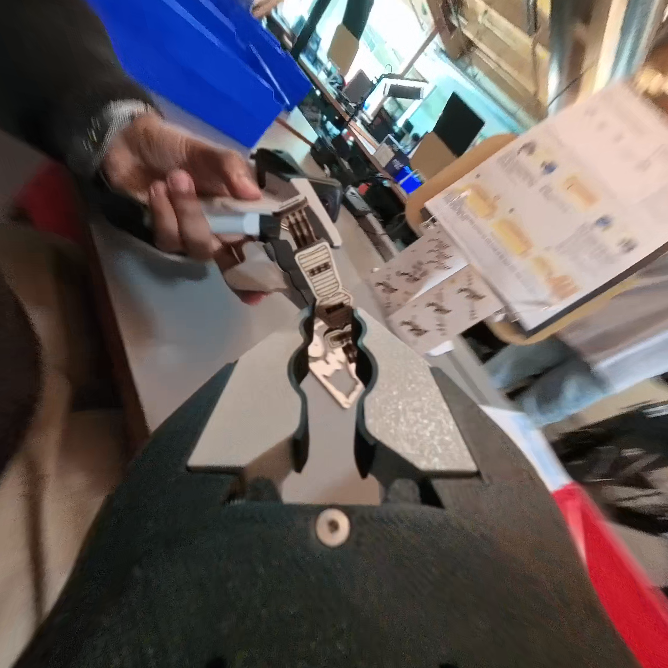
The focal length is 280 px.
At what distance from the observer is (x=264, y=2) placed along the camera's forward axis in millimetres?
881

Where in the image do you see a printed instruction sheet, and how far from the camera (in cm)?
[564, 224], 46.0 cm

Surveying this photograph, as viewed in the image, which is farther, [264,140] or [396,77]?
[396,77]

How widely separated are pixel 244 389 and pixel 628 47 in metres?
4.703

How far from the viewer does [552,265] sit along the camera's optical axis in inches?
17.85

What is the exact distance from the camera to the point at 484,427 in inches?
2.88

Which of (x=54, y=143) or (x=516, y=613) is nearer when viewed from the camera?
(x=516, y=613)

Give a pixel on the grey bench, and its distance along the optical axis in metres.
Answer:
[173, 325], 0.220 metres

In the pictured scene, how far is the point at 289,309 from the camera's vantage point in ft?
1.080

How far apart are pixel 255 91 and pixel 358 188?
258.7 cm

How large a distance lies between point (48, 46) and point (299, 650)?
31.0 centimetres

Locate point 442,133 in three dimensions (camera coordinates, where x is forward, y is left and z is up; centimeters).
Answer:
(180.7, -69.9, 129.6)

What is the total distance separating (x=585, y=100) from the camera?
0.500m

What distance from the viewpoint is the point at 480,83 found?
496.9 centimetres

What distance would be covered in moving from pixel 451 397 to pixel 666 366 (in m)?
1.704

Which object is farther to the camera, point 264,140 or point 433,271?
point 264,140

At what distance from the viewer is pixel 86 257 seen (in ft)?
0.711

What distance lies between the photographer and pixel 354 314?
0.123 meters

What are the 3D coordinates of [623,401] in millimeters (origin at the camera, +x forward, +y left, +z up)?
(3118, -3218, -753)

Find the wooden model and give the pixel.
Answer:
(320,269)
